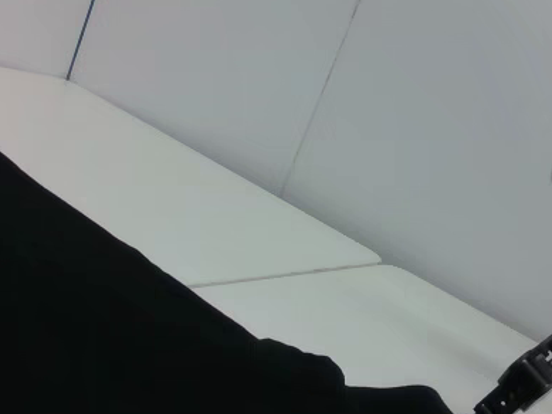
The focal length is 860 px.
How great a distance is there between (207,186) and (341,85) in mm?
201

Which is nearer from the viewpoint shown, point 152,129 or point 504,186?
point 504,186

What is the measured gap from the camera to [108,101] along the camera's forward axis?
47.60 inches

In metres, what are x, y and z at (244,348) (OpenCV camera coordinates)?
(-0.021, 0.097, 0.594)

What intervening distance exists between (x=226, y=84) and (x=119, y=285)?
1.764ft

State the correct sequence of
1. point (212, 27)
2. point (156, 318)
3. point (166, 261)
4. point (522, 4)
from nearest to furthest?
point (156, 318)
point (166, 261)
point (522, 4)
point (212, 27)

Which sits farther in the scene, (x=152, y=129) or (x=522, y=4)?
(x=152, y=129)

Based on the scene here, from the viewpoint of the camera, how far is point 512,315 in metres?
0.933

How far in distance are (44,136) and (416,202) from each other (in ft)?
1.370

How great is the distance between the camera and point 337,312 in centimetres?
75.8

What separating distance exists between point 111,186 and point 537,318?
466 mm

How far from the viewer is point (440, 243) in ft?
3.198

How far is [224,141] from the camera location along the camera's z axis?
3.667 ft

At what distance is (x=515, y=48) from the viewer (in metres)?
0.926

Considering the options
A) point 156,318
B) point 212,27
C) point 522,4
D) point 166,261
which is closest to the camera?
point 156,318

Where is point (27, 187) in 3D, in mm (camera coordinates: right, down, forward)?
(-210, -16, 736)

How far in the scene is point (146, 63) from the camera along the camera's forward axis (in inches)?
46.20

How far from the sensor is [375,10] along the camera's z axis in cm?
100.5

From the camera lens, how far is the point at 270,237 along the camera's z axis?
89.9 cm

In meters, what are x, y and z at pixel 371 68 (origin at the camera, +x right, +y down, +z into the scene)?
(0.111, -0.162, 1.011)

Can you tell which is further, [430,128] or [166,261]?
[430,128]

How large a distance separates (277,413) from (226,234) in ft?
1.121

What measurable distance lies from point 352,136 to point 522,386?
528 mm
